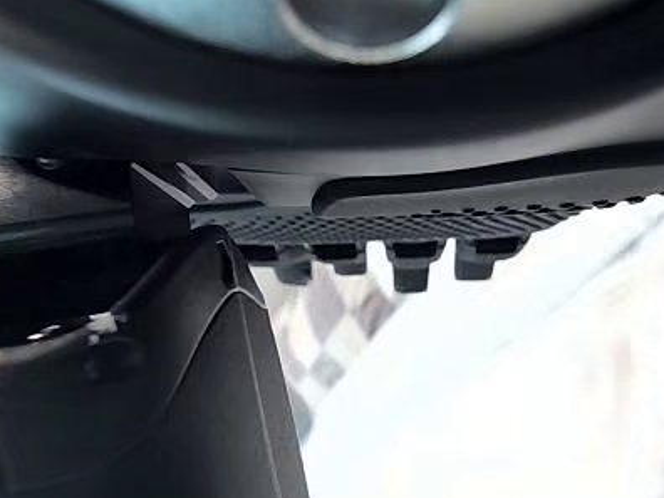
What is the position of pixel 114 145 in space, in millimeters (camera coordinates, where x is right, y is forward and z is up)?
(-26, 61, 12)

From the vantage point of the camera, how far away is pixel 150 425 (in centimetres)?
5.6

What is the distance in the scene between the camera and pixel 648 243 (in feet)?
0.945

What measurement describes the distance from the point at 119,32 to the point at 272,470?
0.205ft

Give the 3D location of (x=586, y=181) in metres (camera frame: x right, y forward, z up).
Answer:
(0.034, 0.070, 0.009)

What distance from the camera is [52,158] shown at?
63mm

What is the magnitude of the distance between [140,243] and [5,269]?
0.017m

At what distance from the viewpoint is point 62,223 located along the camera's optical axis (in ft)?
0.207

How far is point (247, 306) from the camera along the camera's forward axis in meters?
0.076

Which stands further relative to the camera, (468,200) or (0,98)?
(468,200)

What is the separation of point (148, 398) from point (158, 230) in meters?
0.022

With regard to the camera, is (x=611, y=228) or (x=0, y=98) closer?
(x=0, y=98)

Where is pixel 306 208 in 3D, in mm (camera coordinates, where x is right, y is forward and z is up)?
(-4, 79, 6)

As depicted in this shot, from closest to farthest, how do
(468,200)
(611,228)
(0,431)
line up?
(0,431) → (468,200) → (611,228)

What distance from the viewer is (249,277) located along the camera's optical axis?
79 millimetres

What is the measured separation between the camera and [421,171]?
0.213ft

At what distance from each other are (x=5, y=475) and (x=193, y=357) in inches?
0.89

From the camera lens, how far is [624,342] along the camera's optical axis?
26.1 cm

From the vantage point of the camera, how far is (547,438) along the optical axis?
0.896 ft

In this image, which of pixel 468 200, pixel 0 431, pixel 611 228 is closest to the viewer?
pixel 0 431

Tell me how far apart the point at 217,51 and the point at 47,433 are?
44 millimetres

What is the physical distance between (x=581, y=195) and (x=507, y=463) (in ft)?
0.867
